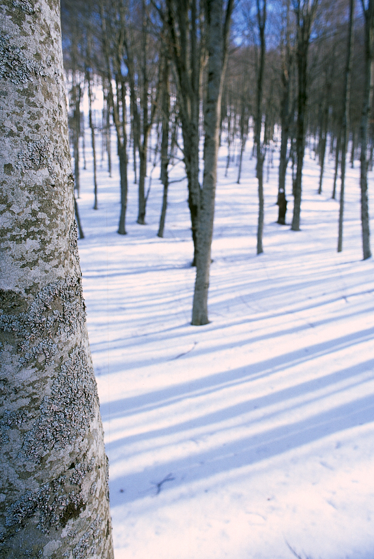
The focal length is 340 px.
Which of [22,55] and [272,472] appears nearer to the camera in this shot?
[22,55]

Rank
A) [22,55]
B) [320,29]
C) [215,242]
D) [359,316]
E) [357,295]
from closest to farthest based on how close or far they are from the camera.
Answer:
[22,55] < [359,316] < [357,295] < [215,242] < [320,29]

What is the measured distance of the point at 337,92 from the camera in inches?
1063

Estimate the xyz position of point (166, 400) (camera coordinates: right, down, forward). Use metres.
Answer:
(-0.22, 1.27, 3.62)

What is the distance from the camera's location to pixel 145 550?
84.1 inches

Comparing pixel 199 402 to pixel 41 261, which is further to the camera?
pixel 199 402

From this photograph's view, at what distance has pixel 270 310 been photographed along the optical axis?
5848mm

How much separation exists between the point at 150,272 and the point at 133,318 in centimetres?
318

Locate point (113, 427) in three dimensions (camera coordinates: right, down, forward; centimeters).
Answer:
(-69, 139, 326)

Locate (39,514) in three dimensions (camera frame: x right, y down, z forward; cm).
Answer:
(-25, 40, 59)

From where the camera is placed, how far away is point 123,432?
3190mm

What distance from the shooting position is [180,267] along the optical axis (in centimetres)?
966

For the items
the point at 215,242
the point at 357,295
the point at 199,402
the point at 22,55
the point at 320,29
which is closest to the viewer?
the point at 22,55

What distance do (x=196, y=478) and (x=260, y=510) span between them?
21.0 inches

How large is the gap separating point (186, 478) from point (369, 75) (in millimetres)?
8867

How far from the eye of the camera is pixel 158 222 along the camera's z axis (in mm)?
15706

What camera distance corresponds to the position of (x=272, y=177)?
2575cm

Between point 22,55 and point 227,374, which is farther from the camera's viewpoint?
point 227,374

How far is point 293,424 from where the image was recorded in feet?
10.2

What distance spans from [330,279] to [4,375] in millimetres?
7413

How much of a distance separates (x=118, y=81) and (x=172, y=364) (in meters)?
12.7

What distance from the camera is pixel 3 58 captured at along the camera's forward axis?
1.59 ft

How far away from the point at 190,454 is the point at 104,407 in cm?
112
